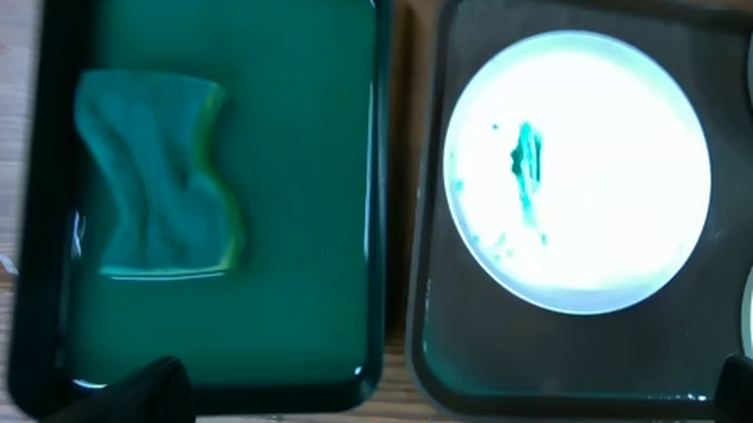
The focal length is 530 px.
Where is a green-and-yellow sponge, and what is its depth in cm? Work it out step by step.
Pixel: (143, 110)
Endpoints: (145, 73), (172, 275)
Size in pixels = sqrt((172 - 145)^2 + (275 - 73)^2) = 204 px
Real size ≈ 11.1 cm
Depth = focal length * real size / size in pixels = 530 * 11.1 / 204 = 28.8 cm
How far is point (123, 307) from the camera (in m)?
0.300
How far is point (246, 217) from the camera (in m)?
0.318
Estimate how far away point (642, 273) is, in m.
0.353
